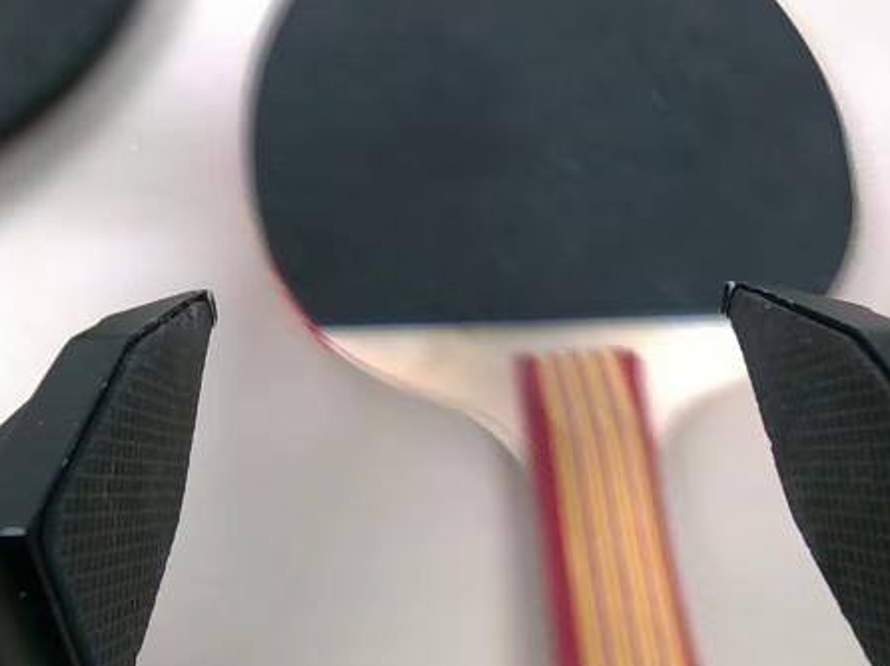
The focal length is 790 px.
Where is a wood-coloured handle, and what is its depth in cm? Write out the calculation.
Location: (621, 639)
Edges: (545, 548), (666, 534)
Size in the image = sqrt((666 - 545)^2 + (548 - 534)^2) = 122 px
Real size ≈ 2.2 cm
Depth = focal length * real size / size in the image = 790 * 2.2 / 122 = 14.2 cm
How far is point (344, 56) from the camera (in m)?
0.21
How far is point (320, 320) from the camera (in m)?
0.18
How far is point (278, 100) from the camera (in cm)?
20.5
